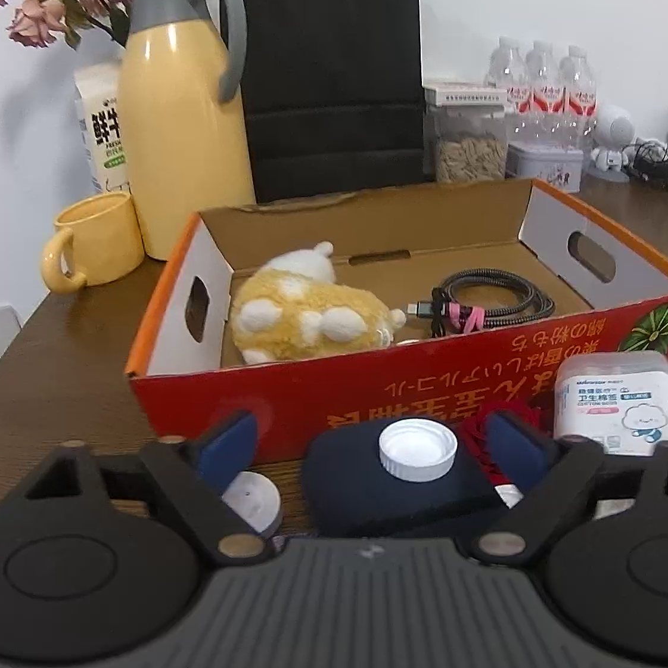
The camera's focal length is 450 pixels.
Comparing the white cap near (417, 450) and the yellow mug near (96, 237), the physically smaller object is the white cap.
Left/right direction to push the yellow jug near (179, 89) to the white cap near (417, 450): right.
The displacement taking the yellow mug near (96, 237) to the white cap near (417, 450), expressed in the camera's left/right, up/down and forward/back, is 30.0 cm to the right, 12.5 cm down and 22.7 cm back.
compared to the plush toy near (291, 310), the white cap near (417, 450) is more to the right in this shot.
